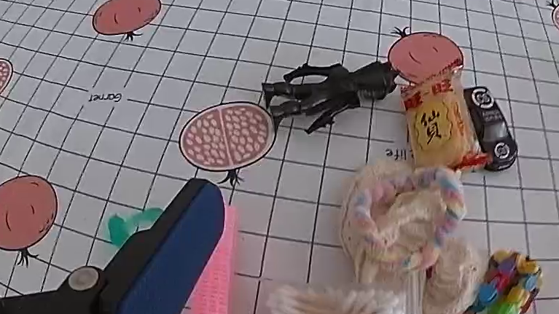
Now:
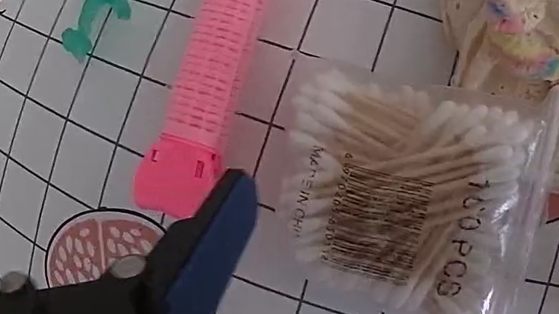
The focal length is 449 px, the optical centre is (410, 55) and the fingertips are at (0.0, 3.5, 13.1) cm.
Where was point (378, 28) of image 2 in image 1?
[306, 257]
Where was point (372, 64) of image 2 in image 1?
[307, 278]
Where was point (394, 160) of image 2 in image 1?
out of view
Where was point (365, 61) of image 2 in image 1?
[302, 277]
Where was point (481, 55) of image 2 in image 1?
[367, 263]
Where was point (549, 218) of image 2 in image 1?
out of view
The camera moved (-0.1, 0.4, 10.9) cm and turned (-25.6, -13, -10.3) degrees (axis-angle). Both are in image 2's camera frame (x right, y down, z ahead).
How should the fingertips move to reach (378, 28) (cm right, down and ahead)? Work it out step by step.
In image 1: (306, 257)
Lens distortion: too large to triangulate
Estimated depth: about 15.8 cm
Right of the camera = (x - centre x) * depth / focal length = (378 - 410) * 15.8 / 449 = -1.1 cm
Down from the camera = (y - centre y) * depth / focal length = (28 - 55) * 15.8 / 449 = -1.0 cm
From the fingertips = (right, down, depth) - fingertips = (-1.1, -1.0, 15.8) - (0.0, 3.5, 13.1) = (-1.1, -4.5, 2.7) cm
Is that point where the fingertips would close? no
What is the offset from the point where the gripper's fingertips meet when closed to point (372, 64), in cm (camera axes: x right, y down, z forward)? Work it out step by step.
In image 1: (307, 278)
Lens distortion: too large to triangulate
Estimated depth: about 15.4 cm
Right of the camera = (x - centre x) * depth / focal length = (372 - 410) * 15.4 / 449 = -1.3 cm
Down from the camera = (y - centre y) * depth / focal length = (64 - 55) * 15.4 / 449 = 0.3 cm
From the fingertips = (right, down, depth) - fingertips = (-1.3, 0.3, 15.4) - (0.0, 3.5, 13.1) = (-1.3, -3.2, 2.3) cm
Is that point where the fingertips would close? no
